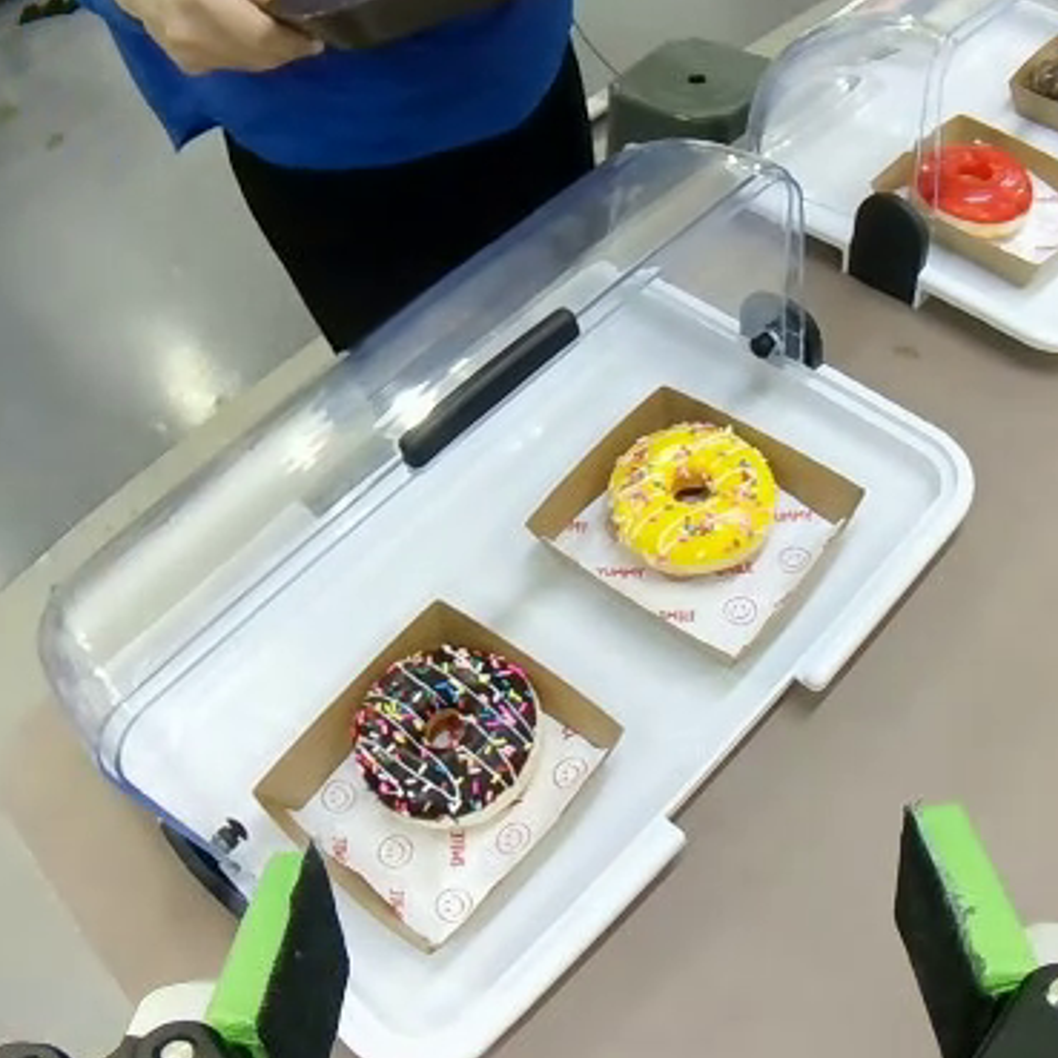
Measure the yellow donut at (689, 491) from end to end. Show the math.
Physical size ~ 9.2 cm
Endpoints: (609, 500), (775, 500)
Apparent size = 775 - 609 = 166 px
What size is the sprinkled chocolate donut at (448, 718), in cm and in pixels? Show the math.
Physical size ~ 8.9 cm
Endpoints: (422, 822), (465, 650)
Apparent size = sqrt((465 - 422)**2 + (822 - 650)**2) = 177 px
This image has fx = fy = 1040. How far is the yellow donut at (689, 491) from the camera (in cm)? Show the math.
Depth = focal length * physical size / apparent size = 1040 * 9.2 / 166 = 57.6 cm
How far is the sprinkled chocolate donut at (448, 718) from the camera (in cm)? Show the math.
Depth = focal length * physical size / apparent size = 1040 * 8.9 / 177 = 52.3 cm
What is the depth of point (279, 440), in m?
0.42
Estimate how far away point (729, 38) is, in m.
2.55
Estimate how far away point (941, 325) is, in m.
0.66
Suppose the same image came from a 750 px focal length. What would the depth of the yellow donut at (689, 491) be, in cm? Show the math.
Depth = focal length * physical size / apparent size = 750 * 9.2 / 166 = 41.6 cm
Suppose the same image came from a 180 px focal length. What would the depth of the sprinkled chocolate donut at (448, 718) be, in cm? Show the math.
Depth = focal length * physical size / apparent size = 180 * 8.9 / 177 = 9.1 cm
